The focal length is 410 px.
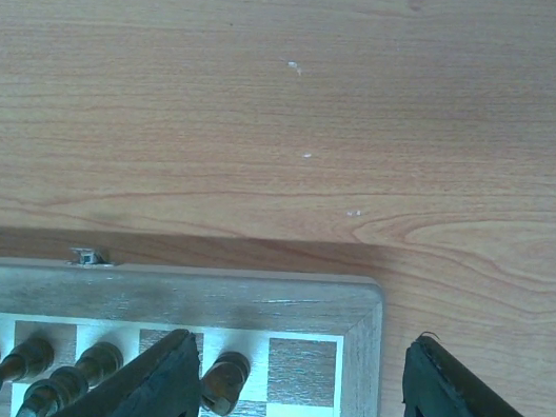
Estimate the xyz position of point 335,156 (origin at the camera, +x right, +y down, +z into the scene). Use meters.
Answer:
(0.030, -0.027, 0.211)

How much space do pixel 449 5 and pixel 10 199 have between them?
0.831ft

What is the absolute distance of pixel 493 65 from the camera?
203 mm

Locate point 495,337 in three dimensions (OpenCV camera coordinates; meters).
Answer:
(0.110, 0.066, 0.202)

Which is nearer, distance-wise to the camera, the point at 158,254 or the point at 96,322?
the point at 96,322

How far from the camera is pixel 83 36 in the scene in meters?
0.23

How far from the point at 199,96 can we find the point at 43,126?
87mm

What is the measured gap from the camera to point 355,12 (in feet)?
0.69

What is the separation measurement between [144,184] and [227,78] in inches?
2.79

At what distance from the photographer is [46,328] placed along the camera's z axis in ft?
0.66

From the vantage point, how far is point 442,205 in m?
0.20

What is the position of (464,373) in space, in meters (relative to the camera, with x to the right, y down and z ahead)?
(0.032, 0.028, 0.069)

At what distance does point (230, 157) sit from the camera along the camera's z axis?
21.7 cm

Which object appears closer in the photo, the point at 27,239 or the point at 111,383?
the point at 111,383

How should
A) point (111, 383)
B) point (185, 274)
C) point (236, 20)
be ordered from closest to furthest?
point (111, 383)
point (185, 274)
point (236, 20)

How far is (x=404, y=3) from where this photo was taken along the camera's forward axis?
20.7 cm

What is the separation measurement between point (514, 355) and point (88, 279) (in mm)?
213

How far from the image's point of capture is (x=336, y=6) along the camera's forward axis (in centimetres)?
21.1

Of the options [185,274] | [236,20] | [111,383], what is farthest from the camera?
[236,20]

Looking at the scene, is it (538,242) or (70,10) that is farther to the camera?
(70,10)

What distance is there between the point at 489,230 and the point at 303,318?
0.10 meters

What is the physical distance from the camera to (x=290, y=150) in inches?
8.40

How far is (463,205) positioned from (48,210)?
0.716 ft
